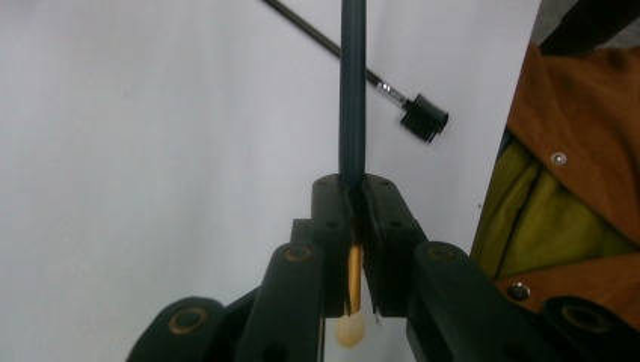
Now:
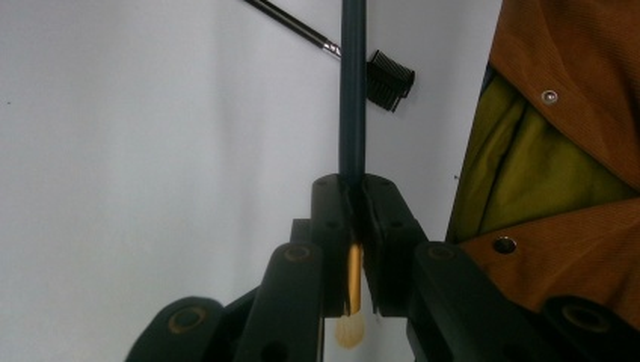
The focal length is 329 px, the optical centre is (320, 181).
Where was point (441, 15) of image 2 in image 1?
[473, 74]
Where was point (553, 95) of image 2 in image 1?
[561, 157]
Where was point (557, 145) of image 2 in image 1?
[570, 203]
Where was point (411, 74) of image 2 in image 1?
[445, 115]
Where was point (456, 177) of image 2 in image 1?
[480, 206]
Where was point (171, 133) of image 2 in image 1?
[239, 134]
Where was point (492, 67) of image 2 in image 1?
[509, 131]
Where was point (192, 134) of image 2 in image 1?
[256, 138]
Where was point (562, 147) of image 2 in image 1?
[572, 203]
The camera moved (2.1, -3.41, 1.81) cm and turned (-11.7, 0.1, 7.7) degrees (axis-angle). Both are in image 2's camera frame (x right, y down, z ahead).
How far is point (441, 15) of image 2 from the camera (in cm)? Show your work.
In image 1: (473, 74)
Lens distortion: small
Without the rotation = (473, 74) rotated by (11.7, -0.1, -7.7) degrees = (466, -29)
Disparity in y = -29 - 15 = -44 px
Pixels from centre = -29 - 181 = -210 px
Depth = (focal length * move down - pixels from centre * move ahead) / disparity = (329 * (-3.41) - (-210) * 1.81) / (-44) = (-1121.89 - (-380.1)) / (-44) = -741.79 / (-44) = 16.9 cm
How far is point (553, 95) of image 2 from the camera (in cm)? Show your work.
In image 1: (561, 157)
Lens distortion: small
Without the rotation = (561, 157) rotated by (11.7, -0.1, -7.7) degrees = (561, 53)
Disparity in y = 53 - 95 = -42 px
Pixels from centre = 53 - 181 = -128 px
Depth = (focal length * move down - pixels from centre * move ahead) / disparity = (329 * (-3.41) - (-128) * 1.81) / (-42) = (-1121.89 - (-231.68)) / (-42) = -890.21 / (-42) = 21.2 cm
